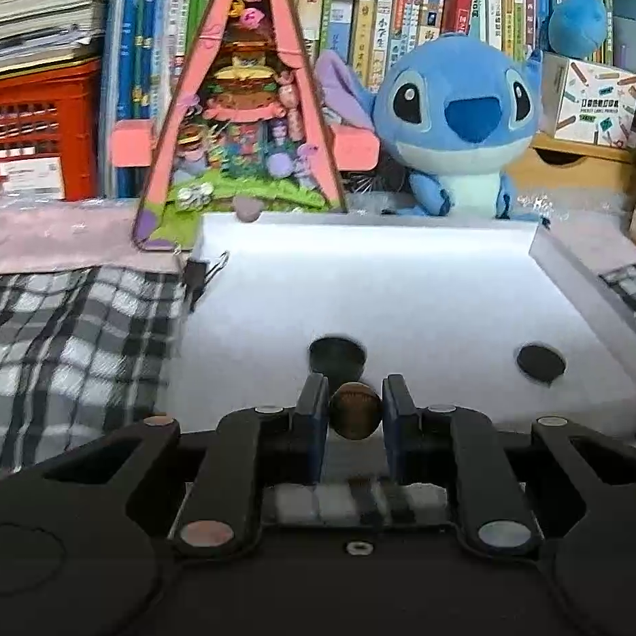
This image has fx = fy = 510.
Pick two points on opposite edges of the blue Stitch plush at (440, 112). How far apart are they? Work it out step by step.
Real span ≈ 15.6 cm
Opposite edges: (437, 216), (443, 35)
Span in pixels = √((443 − 437)² + (216 − 35)²) = 181 px
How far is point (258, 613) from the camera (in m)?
0.046
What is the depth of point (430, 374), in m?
0.296
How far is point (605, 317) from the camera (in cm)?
34.6
